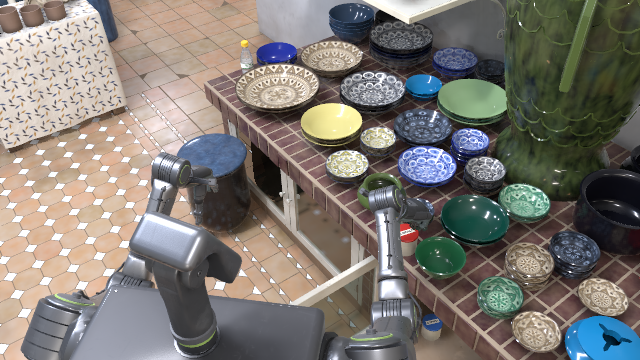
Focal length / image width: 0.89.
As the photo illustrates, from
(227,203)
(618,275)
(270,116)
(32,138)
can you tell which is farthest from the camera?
(32,138)

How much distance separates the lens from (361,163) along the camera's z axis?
1.998 m

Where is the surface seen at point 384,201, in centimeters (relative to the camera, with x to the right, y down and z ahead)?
(16.5, 5.5, 146.3)

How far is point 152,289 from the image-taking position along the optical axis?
0.926 m

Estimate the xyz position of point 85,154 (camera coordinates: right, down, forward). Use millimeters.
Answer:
(-1278, -139, 3119)

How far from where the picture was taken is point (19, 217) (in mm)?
2757

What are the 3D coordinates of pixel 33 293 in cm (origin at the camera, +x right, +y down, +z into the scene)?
(-120.5, 47.7, 240.7)

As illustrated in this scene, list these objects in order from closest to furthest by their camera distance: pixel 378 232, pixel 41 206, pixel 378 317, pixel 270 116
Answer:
pixel 378 317, pixel 378 232, pixel 270 116, pixel 41 206

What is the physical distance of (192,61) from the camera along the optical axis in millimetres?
3863

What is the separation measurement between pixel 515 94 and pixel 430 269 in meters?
0.608

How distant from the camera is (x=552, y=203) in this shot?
1882 mm

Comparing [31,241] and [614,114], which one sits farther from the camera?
[31,241]

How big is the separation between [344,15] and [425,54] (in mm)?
515

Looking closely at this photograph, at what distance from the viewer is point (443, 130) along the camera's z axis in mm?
2128

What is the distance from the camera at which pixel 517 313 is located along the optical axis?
155.3 centimetres

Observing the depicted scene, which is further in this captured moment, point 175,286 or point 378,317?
point 378,317

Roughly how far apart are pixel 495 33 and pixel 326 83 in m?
0.734

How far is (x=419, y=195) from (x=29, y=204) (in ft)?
6.514

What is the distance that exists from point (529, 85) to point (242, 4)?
329.7 centimetres

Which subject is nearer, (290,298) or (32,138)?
(290,298)

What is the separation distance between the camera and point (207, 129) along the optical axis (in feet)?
10.724

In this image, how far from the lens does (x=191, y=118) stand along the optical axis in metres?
3.355

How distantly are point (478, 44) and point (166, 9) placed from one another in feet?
9.403
